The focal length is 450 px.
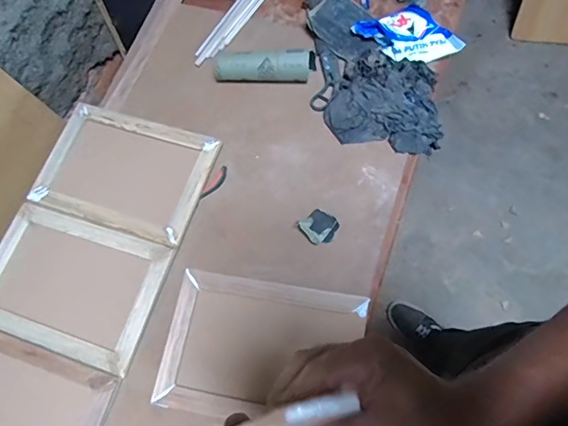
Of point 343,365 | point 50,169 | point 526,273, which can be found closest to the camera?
point 343,365

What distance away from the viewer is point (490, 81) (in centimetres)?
157.1

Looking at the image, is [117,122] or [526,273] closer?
[117,122]

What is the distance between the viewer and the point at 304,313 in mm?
692

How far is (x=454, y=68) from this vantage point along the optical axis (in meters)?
1.57

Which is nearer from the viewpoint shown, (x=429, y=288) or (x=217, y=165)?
(x=217, y=165)

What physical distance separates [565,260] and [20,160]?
156.3 cm

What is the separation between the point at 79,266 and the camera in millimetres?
749

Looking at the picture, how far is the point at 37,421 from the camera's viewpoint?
659mm

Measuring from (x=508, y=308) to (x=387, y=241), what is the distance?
86.4cm

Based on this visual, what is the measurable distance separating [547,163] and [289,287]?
125.2 cm

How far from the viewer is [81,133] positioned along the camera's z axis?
2.655ft

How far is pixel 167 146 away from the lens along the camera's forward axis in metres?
0.79

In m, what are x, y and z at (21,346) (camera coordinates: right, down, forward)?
(-0.413, 0.210, 0.701)

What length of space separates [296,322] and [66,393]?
1.183 ft

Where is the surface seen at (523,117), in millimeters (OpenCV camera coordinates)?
(832, -330, 1549)

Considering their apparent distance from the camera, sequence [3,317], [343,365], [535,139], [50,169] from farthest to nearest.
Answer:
[535,139] > [50,169] > [3,317] > [343,365]

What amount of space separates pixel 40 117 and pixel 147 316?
0.61m

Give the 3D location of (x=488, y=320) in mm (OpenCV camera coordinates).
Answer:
(628, 330, 1370)

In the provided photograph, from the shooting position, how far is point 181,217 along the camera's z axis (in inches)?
29.43

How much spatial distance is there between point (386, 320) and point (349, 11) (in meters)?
0.91

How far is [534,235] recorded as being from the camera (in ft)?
4.73

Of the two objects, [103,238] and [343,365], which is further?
[103,238]
